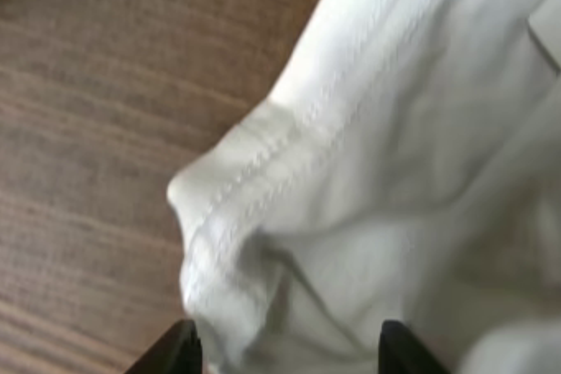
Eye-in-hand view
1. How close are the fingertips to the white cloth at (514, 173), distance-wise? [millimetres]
About 62 mm.
